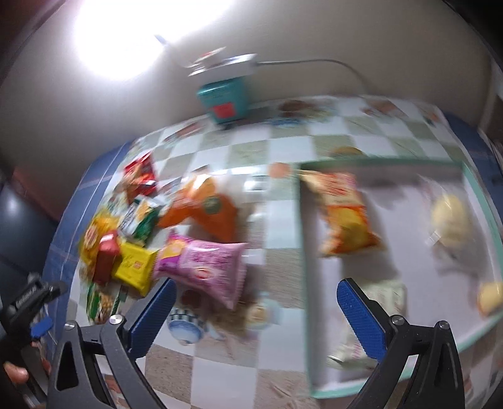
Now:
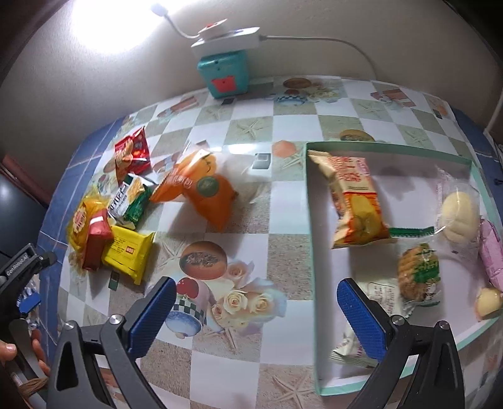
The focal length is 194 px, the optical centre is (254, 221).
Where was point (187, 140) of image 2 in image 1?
[192, 164]
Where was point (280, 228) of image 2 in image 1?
[275, 243]
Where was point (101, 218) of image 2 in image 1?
[111, 236]
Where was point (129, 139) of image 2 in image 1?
[137, 163]
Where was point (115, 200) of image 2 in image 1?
[125, 219]
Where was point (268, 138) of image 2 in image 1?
[264, 161]
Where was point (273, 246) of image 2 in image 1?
[269, 259]
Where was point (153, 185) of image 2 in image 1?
[161, 205]
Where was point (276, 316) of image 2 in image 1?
[272, 324]
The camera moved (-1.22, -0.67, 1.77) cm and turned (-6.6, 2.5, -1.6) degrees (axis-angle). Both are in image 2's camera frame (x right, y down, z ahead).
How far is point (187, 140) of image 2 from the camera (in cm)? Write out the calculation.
Match in image 1: (192, 164)
Lens distortion: too large to triangulate
Depth by eye: about 27.3 cm
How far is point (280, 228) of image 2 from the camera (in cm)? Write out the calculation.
Match in image 1: (275, 243)
Lens distortion: small
With the camera's turn undone = (275, 243) rotated by (6.6, -2.5, 1.6) degrees = (266, 221)
Disparity in x = 266 - 280 = -14 px
Pixels from centre = 266 - 254 = 12 px
Depth = (focal length * move right - pixels from centre * move ahead) / disparity = (194 * (-1.22) - 12 * 1.77) / (-14) = (-236.68 - 21.24) / (-14) = -257.92 / (-14) = 18.4 cm
